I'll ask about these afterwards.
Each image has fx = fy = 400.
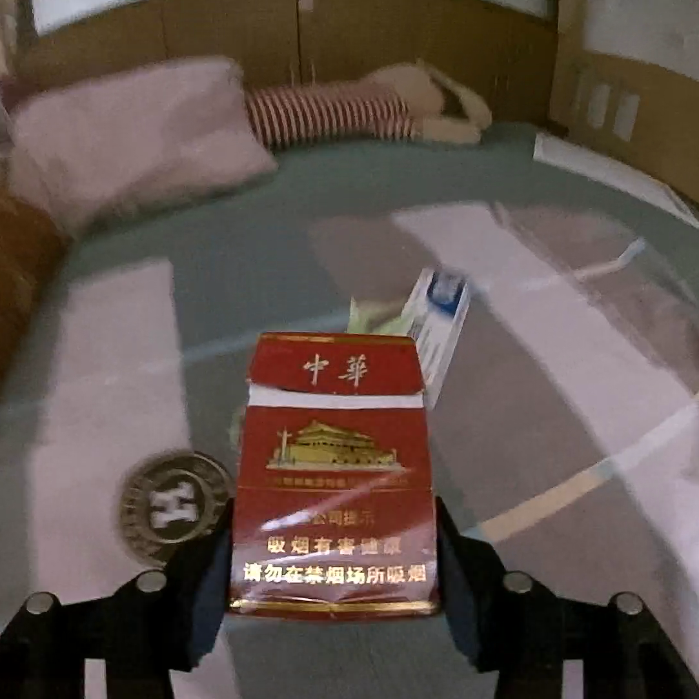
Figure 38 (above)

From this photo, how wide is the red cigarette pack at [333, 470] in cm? Looks like 5.7 cm.
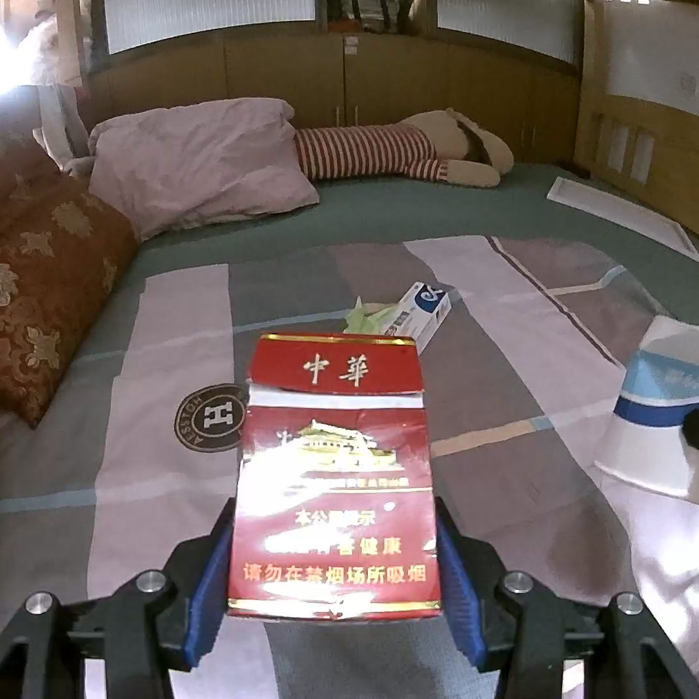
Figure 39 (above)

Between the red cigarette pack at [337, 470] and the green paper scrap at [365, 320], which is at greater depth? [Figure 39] The green paper scrap sits farther back.
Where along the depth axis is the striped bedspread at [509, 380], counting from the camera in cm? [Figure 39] The depth is 36.8 cm.
